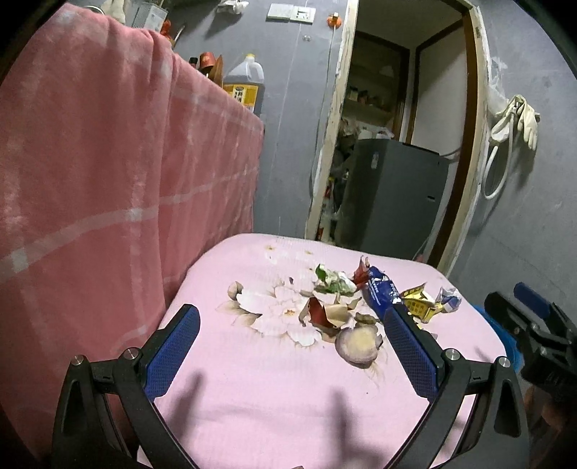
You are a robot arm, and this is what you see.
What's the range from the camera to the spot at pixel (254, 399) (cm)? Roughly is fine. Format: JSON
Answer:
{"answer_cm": 13}
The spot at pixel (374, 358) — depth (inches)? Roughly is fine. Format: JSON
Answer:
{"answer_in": 7}
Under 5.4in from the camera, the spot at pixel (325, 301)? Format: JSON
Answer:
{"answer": false}
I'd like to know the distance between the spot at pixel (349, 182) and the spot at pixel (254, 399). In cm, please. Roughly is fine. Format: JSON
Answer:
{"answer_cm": 157}
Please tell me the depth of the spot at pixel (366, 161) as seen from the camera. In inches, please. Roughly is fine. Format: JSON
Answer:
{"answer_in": 50}
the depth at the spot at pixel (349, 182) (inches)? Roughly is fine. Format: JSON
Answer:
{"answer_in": 60}
